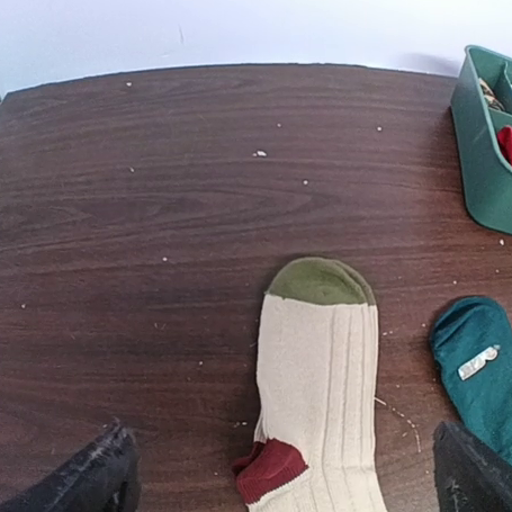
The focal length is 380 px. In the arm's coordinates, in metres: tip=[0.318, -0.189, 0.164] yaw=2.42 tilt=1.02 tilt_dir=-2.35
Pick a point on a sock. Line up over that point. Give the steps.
Sock: at (501, 402)
Where the gripper would land: (271, 460)
Offset right in the image ≈ 0.171 m
Offset up in the image ≈ 0.029 m
Image right, in the arm's axes = (cos(yaw), sin(yaw)) = (cos(2.42), sin(2.42)) = (-0.751, 0.661)
Image up, in the arm's axes = (-sin(yaw), cos(yaw)) = (-0.661, -0.751)
Move = offset right * image right + offset up * image up = 0.171 * (-0.751, 0.661) + 0.029 * (-0.661, -0.751) = (-0.148, 0.091) m
Goal = tip + move = (0.318, -0.189) + (-0.148, 0.091) = (0.170, -0.098) m
Length of the move = sqrt((-0.148)^2 + 0.091^2) = 0.174 m
Already lined up (within 0.02 m)? 0.174 >= 0.02, so no
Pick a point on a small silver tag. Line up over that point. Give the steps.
Small silver tag: at (488, 355)
Where the gripper would land: (271, 460)
Offset right in the image ≈ 0.168 m
Offset up in the image ≈ 0.068 m
Image right, in the arm's axes = (cos(yaw), sin(yaw)) = (cos(2.42), sin(2.42)) = (-0.751, 0.661)
Image up, in the arm's axes = (-sin(yaw), cos(yaw)) = (-0.661, -0.751)
Move = offset right * image right + offset up * image up = 0.168 * (-0.751, 0.661) + 0.068 * (-0.661, -0.751) = (-0.171, 0.060) m
Goal = tip + move = (0.318, -0.189) + (-0.171, 0.060) = (0.147, -0.129) m
Length of the move = sqrt((-0.171)^2 + 0.060^2) = 0.181 m
Already lined up (within 0.02 m)? 0.181 >= 0.02, so no
